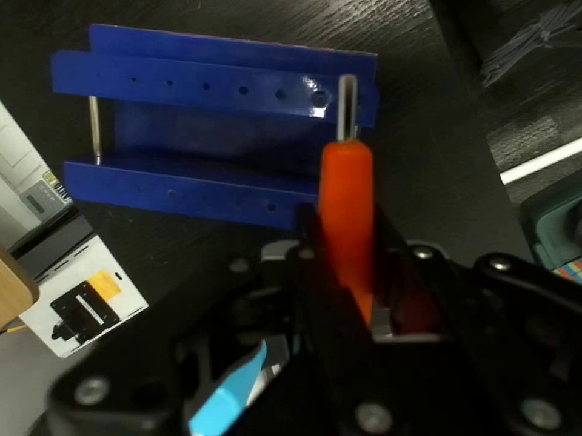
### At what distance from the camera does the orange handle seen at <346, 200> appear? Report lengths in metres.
0.151 metres

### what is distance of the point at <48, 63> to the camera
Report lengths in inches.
15.3 inches

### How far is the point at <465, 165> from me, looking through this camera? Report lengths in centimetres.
39.0 centimetres

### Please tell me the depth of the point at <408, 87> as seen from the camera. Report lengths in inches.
14.6 inches

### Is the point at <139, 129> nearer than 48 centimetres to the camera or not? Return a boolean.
True

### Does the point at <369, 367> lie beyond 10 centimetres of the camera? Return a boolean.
False

